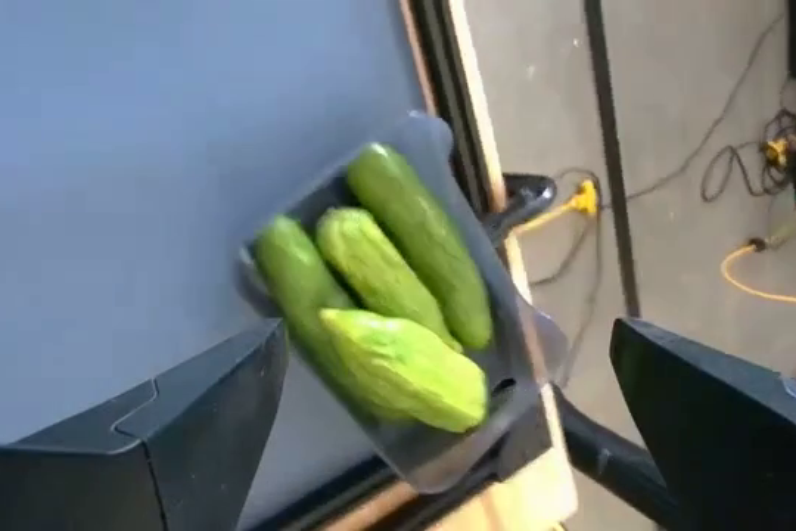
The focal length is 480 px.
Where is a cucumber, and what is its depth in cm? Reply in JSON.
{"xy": [386, 186], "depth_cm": 27.2}
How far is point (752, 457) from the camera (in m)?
0.068
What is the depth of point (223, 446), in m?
0.078
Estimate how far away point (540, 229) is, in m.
1.567
